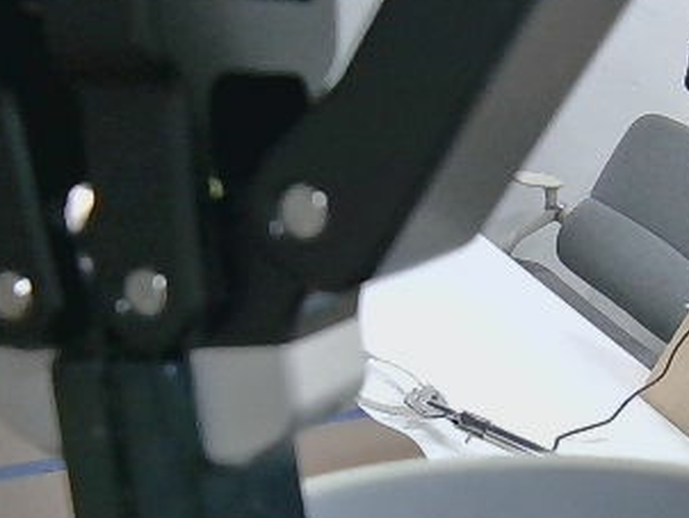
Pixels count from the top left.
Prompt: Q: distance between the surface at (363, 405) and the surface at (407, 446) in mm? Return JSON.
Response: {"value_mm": 241}

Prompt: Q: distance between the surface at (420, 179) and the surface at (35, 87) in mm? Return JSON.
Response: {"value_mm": 48}

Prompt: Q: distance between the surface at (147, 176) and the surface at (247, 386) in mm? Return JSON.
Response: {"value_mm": 24}

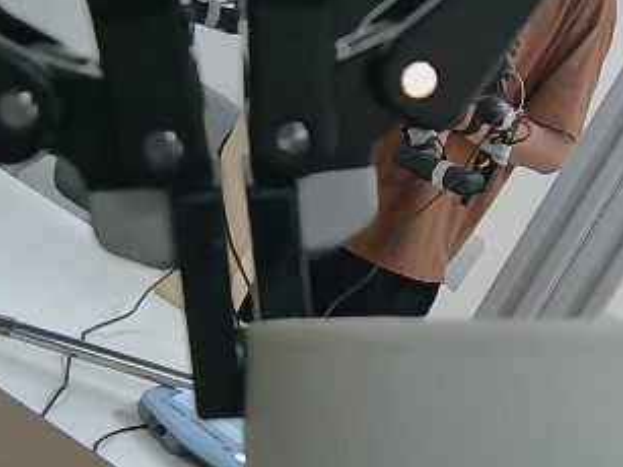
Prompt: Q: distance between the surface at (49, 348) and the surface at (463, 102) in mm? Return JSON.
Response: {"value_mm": 891}

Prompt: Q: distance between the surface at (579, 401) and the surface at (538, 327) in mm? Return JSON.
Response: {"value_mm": 10}

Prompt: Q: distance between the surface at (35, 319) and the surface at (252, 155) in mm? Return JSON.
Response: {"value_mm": 962}

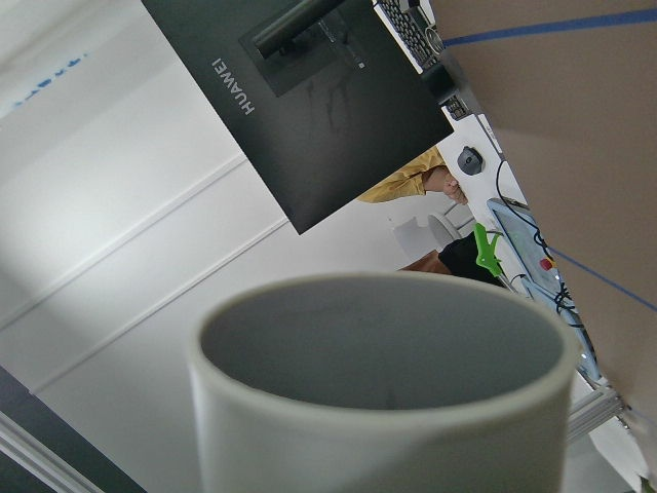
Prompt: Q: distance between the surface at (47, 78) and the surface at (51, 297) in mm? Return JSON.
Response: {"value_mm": 1281}

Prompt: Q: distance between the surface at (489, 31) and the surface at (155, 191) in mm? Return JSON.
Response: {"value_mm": 2299}

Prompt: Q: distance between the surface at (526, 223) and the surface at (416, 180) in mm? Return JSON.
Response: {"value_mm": 764}

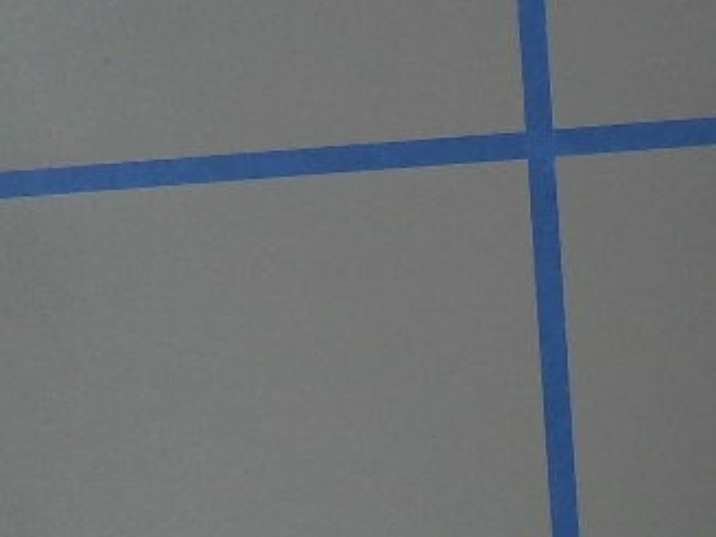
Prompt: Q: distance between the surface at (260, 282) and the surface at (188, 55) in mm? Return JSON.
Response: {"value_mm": 89}

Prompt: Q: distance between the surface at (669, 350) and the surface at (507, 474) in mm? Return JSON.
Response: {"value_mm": 74}

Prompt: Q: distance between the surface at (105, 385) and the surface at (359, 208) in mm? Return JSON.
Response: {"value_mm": 116}

